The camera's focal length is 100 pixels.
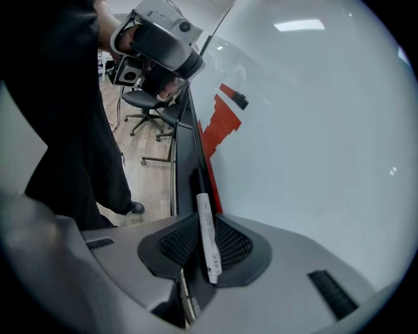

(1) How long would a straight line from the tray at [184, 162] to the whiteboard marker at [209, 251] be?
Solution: 0.131 meters
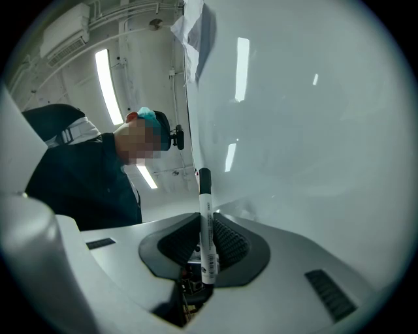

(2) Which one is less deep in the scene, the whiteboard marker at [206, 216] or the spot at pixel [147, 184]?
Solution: The whiteboard marker at [206, 216]
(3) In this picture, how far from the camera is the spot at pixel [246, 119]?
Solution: 0.103 meters
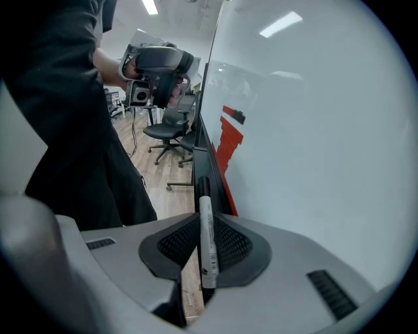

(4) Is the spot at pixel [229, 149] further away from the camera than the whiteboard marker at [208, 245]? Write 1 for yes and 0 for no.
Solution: 1
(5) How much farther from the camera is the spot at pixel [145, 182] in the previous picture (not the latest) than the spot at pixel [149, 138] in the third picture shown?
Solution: 1.001 meters
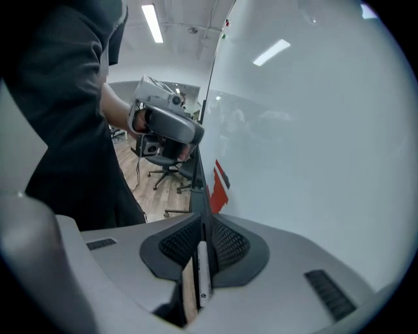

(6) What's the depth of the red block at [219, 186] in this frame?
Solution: 0.188 meters
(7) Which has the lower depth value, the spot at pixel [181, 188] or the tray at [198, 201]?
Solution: The tray at [198, 201]
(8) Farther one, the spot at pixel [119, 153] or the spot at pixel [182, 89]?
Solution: The spot at pixel [182, 89]
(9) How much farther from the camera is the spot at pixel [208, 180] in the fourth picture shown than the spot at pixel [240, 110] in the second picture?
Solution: 0.183 meters
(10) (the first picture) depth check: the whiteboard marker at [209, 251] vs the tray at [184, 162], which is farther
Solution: The tray
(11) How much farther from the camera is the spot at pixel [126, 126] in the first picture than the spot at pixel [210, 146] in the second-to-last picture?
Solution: 0.851 meters
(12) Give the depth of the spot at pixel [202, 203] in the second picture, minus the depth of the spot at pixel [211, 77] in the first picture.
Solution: -0.081 meters
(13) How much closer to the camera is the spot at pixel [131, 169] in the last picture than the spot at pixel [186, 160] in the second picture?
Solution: 1.075 meters
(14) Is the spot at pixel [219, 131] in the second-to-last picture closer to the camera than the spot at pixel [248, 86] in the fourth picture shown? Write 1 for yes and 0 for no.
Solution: 0
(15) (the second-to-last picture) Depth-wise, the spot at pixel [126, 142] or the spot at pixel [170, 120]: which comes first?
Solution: The spot at pixel [170, 120]
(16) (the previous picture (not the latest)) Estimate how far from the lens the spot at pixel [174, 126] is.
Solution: 1.300 meters
